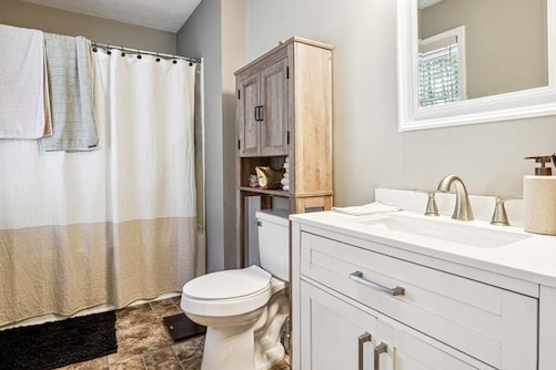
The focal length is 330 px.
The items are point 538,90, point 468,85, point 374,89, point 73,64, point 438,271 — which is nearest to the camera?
point 438,271

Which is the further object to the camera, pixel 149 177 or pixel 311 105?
pixel 149 177

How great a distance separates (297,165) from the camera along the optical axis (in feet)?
5.25

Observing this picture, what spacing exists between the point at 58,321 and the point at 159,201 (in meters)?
1.05

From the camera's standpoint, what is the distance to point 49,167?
7.10 feet

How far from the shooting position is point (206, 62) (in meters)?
2.61

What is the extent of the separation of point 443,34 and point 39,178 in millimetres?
2489

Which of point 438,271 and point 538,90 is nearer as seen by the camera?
point 438,271

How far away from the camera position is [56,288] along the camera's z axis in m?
2.25

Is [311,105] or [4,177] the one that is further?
[4,177]

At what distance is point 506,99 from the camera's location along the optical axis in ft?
3.60

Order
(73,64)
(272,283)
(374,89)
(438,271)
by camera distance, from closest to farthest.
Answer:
(438,271)
(374,89)
(272,283)
(73,64)

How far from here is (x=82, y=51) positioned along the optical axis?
2160 millimetres

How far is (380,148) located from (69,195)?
2.11 m

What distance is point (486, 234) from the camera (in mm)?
1054

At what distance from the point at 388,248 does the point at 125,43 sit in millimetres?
3138

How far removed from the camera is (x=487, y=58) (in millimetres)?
1150

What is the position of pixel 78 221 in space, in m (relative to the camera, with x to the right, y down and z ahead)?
(-1.45, 0.26, 2.30)

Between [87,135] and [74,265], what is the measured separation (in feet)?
3.06

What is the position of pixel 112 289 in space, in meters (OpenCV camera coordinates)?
(-1.25, 0.78, 2.43)

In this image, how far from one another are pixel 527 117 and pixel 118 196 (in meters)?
2.39

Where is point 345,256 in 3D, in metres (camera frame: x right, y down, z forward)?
(0.21, 0.22, 1.07)

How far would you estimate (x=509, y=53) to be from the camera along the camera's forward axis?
1093mm
